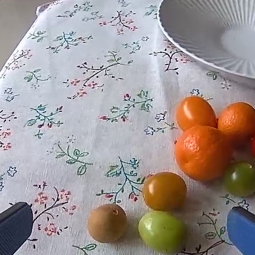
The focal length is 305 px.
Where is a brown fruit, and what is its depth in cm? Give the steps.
Location: (107, 222)
Edges: (87, 223), (128, 223)
Size in the image = 128 - 87 = 41 px
True size ≈ 2.8 cm
Distance = focal length * true size / size in the image = 305 * 2.8 / 41 = 20.8 cm
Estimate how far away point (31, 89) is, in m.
0.310
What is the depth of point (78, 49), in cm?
34.6
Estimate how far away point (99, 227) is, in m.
0.194
